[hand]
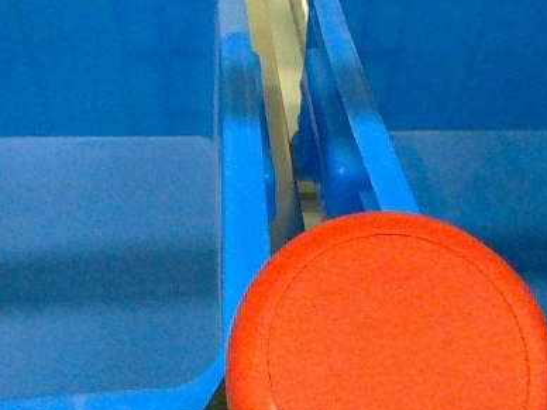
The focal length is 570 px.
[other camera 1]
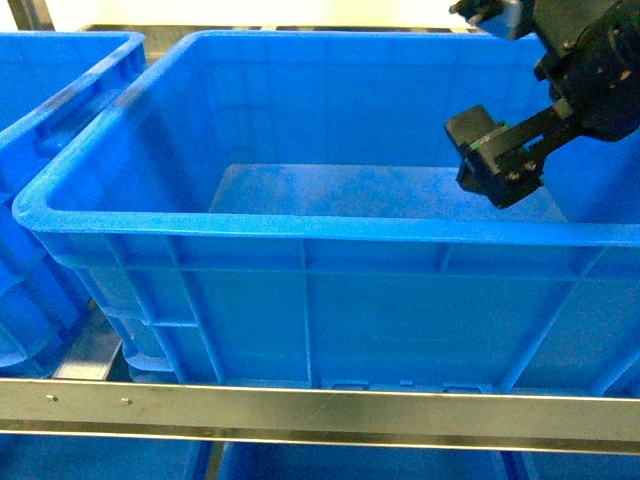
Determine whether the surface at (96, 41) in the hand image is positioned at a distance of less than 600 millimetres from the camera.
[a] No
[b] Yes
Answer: [b] Yes
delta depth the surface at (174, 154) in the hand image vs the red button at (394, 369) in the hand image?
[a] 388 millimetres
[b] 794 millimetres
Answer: [a] 388 millimetres
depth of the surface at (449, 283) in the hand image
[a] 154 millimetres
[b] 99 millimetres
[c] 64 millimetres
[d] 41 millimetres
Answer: [c] 64 millimetres
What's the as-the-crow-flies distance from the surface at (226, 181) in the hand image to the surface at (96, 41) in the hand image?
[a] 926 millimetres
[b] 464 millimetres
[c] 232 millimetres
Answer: [c] 232 millimetres
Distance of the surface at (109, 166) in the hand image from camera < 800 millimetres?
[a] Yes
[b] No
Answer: [a] Yes
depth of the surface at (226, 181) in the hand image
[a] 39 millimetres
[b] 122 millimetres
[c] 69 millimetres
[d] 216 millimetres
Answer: [d] 216 millimetres
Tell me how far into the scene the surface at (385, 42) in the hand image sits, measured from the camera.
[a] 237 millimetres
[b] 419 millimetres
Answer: [b] 419 millimetres
